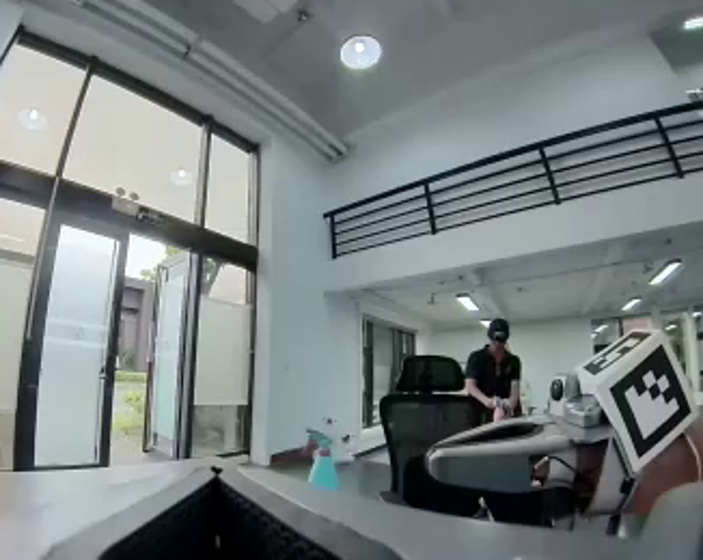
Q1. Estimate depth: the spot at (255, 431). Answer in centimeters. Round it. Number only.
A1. 347

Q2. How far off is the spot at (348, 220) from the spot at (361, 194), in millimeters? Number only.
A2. 438

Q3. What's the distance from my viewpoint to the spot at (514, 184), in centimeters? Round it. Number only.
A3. 404

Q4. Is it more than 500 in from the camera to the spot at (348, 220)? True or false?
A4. false

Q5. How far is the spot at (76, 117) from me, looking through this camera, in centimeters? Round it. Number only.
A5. 226

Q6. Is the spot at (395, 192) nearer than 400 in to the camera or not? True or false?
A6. true

